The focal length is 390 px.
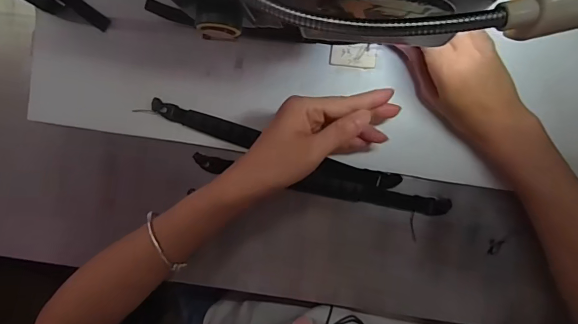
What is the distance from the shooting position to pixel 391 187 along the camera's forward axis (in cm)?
35.7

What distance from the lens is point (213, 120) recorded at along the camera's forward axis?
1.200ft

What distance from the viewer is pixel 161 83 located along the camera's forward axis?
0.374 meters

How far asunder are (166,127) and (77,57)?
11.4 cm

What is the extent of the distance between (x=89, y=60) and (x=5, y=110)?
0.105 meters

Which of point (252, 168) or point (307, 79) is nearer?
point (252, 168)

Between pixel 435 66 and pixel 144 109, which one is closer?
pixel 435 66

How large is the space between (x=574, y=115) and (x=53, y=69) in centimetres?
48.5

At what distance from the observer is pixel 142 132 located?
1.245 feet

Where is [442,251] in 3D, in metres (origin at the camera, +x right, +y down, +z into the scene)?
(0.138, 0.081, 0.354)

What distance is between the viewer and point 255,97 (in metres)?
0.360

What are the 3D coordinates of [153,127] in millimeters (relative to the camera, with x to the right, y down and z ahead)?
(-129, -33, 376)

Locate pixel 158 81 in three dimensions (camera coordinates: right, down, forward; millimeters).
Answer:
(-124, -77, 375)

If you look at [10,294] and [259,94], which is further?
[10,294]

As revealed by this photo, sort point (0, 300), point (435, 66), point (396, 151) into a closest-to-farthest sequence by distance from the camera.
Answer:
point (435, 66), point (396, 151), point (0, 300)

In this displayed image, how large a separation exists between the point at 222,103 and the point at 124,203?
154mm

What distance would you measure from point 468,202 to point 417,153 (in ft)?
0.203

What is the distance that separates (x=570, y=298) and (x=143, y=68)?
1.398ft

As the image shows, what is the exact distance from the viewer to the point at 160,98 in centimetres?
37.1

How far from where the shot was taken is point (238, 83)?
364mm

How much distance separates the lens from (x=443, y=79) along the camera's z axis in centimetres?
29.0

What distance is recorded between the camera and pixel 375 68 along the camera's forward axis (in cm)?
35.0

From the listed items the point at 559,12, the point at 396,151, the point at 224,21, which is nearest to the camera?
the point at 559,12
